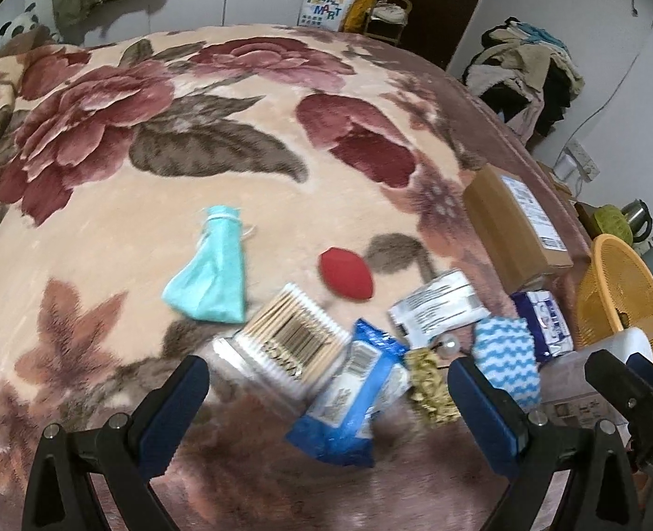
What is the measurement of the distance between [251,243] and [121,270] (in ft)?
0.476

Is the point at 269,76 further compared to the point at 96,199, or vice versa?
the point at 269,76

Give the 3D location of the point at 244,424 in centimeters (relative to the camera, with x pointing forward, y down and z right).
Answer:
(19.3, 12.4, -6.5)

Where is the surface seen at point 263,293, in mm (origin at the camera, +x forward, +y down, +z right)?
(244, 24, -55)

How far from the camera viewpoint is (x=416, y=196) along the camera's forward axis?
14.17 inches

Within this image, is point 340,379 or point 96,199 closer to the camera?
point 340,379

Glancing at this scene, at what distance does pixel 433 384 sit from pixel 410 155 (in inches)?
13.36

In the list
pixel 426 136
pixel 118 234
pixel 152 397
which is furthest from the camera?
pixel 426 136

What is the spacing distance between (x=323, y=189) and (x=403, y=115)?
28.0cm

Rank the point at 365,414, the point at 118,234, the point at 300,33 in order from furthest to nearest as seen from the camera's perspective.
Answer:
the point at 300,33
the point at 118,234
the point at 365,414

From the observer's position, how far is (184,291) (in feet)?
0.663

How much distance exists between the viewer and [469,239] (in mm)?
353

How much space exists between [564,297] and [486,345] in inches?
9.80

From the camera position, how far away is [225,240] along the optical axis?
0.683ft

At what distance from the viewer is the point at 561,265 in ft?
0.888

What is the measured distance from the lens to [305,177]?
32.8 cm

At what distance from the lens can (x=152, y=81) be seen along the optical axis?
433 millimetres

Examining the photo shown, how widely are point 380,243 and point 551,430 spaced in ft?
0.856

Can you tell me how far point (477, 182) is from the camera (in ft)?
1.208

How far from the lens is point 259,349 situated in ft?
0.667

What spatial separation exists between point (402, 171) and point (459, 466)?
1.192 feet

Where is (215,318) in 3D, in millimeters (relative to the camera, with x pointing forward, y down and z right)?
(201, 39, -83)
